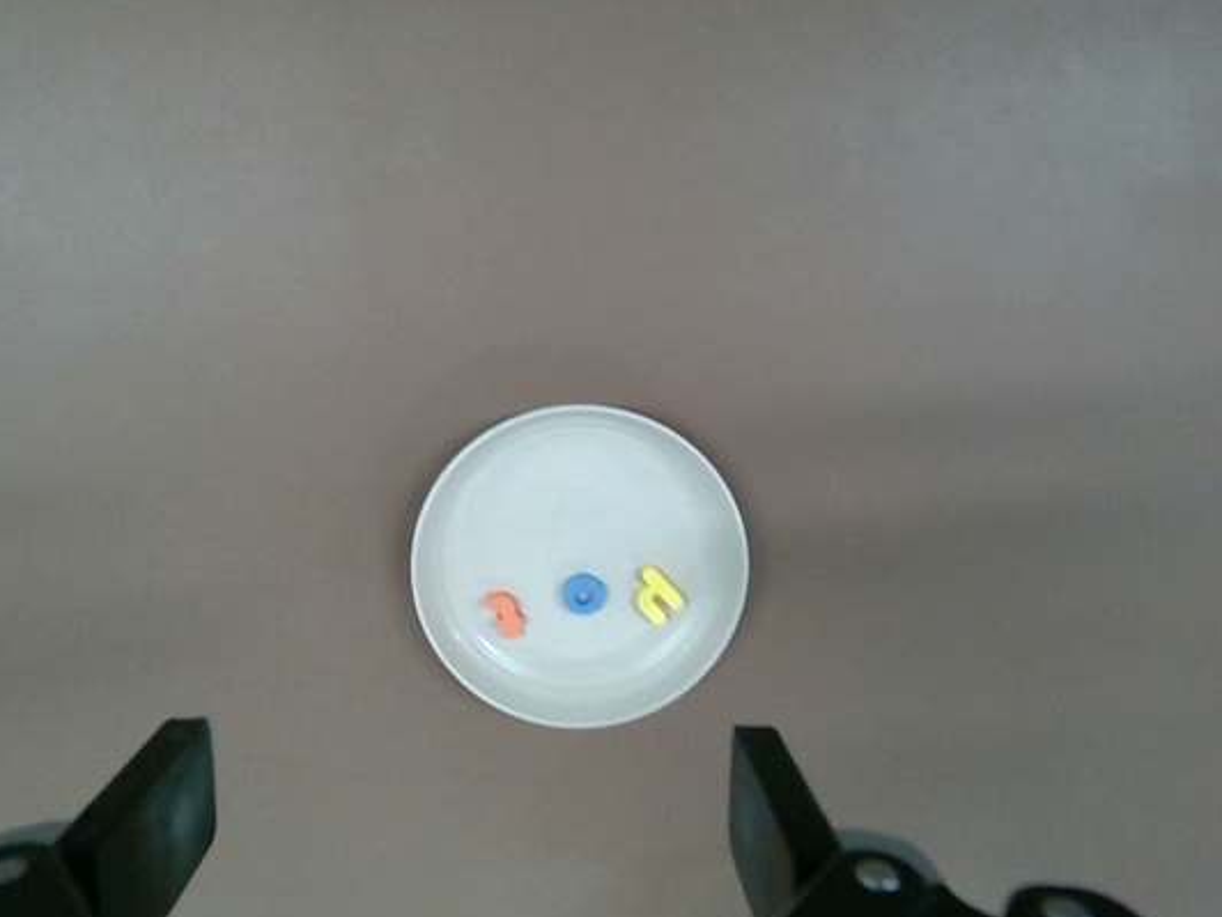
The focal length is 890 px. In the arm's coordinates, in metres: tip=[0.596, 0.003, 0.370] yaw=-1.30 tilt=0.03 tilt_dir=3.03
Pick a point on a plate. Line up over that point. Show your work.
Plate: at (566, 504)
Where the gripper would land: (519, 437)
Gap right in the image ≈ 0.027 m
Gap up in the image ≈ -0.043 m
Image right, in the arm's axes = (cos(yaw), sin(yaw)) = (cos(-1.30), sin(-1.30)) = (0.267, -0.964)
Image up, in the arm's axes = (-sin(yaw), cos(yaw)) = (0.964, 0.267)
Move = gap right × image right + gap up × image up = 0.027 × (0.267, -0.964) + (-0.043) × (0.964, 0.267) = (-0.034, -0.038) m
Target = tip + move = (0.596, 0.003) + (-0.034, -0.038) = (0.562, -0.035) m
Length of the move = √((-0.034)² + (-0.038)²) = 0.051 m
Lined up before moving (within 0.02 m)? 0.051 ≥ 0.02, so no
